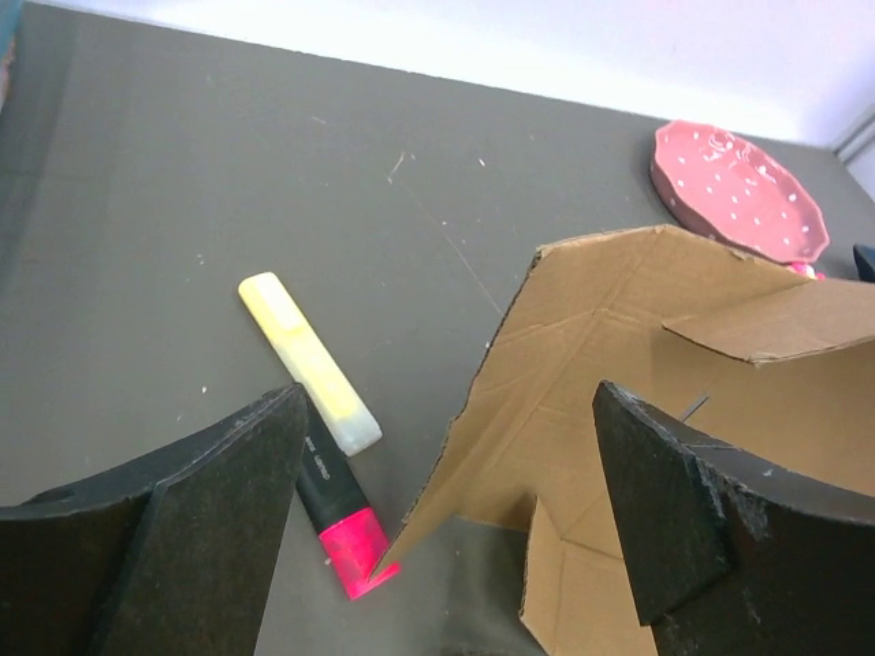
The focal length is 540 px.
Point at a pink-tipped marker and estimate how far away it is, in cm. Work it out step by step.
Pixel: (353, 540)
Opposite edges: (307, 513), (360, 487)
Apparent size = √((360 - 307)² + (513 - 487)²) = 59 px
Physical size ≈ 2.6 cm
Distance from the camera = focal length × physical size / apparent size = 540 × 2.6 / 59 = 23.8 cm
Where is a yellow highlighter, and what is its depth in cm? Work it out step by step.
Pixel: (308, 361)
Opposite edges: (252, 276), (366, 447)
Apparent size = √((366 - 252)² + (447 - 276)²) = 206 px
Physical size ≈ 11.4 cm
Distance from the camera = focal length × physical size / apparent size = 540 × 11.4 / 206 = 29.9 cm
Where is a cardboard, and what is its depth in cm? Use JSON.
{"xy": [715, 334], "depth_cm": 16.2}
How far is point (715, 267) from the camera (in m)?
0.172
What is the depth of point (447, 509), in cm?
25.3
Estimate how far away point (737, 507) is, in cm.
7.4
